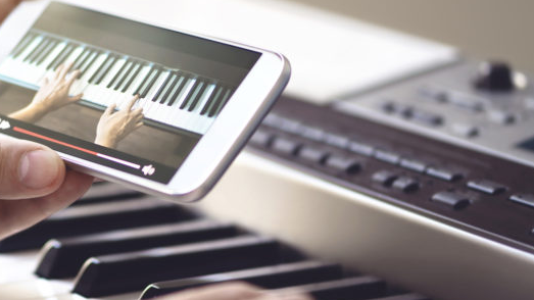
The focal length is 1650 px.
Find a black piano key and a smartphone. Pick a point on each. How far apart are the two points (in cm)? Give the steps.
Black piano key: pixel (174, 263), depth ~ 69.0 cm
Smartphone: pixel (119, 95), depth ~ 65.6 cm
Gap in the image plane ~ 7.2 cm
Depth gap = 69.0 - 65.6 = 3.4 cm
Straight-line distance = sqrt(gap in the image plane**2 + depth gap**2) = sqrt(7.2**2 + 3.4**2) = 8.0 cm
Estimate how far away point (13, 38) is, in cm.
71.1
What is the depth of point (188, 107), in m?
0.635
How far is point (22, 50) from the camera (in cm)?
70.3
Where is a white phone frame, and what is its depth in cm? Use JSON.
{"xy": [207, 145], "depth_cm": 62.0}
